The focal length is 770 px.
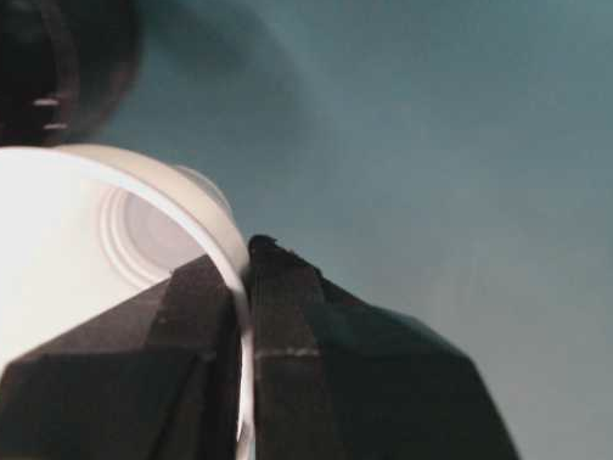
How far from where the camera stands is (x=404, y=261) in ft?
0.89

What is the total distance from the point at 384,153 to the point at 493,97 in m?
0.04

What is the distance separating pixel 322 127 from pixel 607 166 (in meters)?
0.10

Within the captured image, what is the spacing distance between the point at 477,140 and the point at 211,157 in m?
0.09

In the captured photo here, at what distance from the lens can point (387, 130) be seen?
256mm

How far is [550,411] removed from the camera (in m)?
0.28

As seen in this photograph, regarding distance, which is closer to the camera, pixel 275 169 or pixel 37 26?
pixel 37 26

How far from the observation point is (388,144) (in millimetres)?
257

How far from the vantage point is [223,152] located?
26.3cm

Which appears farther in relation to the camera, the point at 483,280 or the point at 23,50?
the point at 483,280

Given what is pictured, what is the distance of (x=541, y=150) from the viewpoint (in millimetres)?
254

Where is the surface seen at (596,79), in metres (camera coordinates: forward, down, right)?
(0.244, -0.048, 0.092)

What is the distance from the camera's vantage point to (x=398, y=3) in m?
0.24

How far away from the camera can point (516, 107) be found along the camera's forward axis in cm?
24.9

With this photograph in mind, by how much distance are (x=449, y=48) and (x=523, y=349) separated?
11.2cm

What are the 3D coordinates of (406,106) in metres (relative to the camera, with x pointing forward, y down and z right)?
(0.252, -0.040, 0.033)

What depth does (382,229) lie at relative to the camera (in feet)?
0.88

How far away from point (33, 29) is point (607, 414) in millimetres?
241

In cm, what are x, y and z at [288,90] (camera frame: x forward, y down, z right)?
(25.3, -4.6, -0.6)
